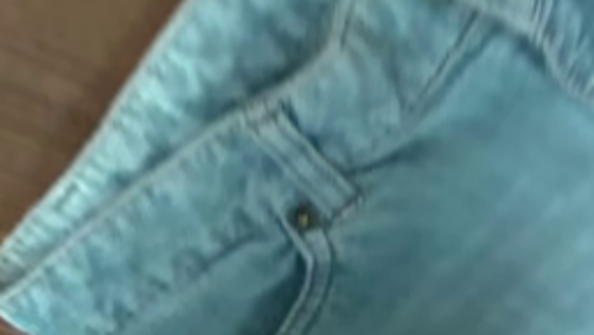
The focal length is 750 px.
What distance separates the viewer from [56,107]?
0.207 meters

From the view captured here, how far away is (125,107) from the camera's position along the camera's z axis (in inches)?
8.09

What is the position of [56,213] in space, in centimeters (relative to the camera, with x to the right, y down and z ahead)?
(-7.1, 1.4, 21.5)

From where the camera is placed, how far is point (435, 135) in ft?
0.763

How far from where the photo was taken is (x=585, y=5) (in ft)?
0.754

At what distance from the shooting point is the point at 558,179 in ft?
0.842

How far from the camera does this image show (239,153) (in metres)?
0.215

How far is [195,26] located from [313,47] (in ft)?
0.112

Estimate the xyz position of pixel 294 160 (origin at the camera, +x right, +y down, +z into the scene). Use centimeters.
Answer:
(-0.2, -0.2, 22.0)

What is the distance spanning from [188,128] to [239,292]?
66 millimetres

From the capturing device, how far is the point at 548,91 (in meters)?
0.238

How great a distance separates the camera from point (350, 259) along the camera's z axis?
0.253m

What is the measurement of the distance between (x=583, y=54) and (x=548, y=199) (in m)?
0.052

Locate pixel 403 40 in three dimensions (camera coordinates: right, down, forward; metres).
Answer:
(0.029, -0.036, 0.217)

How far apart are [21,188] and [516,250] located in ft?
0.553

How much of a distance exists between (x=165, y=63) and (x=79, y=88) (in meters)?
0.026

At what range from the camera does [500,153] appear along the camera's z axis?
0.244 m

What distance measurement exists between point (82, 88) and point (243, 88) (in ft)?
0.151
